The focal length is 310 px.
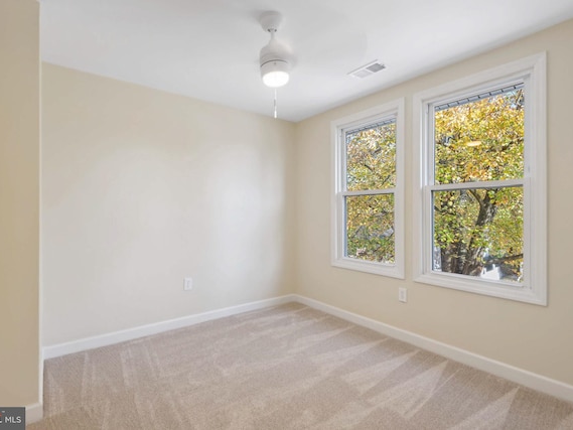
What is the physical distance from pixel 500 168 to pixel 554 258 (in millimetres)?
718

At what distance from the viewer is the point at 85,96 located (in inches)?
103

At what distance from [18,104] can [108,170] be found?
107 cm

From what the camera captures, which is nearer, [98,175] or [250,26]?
[250,26]

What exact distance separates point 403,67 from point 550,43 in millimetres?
944

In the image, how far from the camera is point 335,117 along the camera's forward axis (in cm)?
362

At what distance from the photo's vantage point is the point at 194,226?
328 cm

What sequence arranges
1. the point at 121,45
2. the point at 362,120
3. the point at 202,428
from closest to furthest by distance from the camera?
the point at 202,428 < the point at 121,45 < the point at 362,120

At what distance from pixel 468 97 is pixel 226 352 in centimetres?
295

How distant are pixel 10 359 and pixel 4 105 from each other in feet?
4.67

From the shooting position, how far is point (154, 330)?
118 inches

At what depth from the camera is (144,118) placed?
9.61 feet

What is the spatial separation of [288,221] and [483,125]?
240 centimetres

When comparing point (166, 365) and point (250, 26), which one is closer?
point (250, 26)

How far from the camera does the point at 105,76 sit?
2.70 m

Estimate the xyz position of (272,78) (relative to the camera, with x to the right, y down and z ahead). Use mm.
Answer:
(-98, -928, 2076)

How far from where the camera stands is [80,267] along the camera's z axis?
103 inches

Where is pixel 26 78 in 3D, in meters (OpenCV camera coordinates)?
(-1.49, -0.79, 1.72)

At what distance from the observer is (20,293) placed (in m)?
1.72

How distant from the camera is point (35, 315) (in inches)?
69.1

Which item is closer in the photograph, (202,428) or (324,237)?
(202,428)

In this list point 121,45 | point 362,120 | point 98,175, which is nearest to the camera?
point 121,45

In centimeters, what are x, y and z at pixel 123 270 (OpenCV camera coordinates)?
(-153, 52, 283)
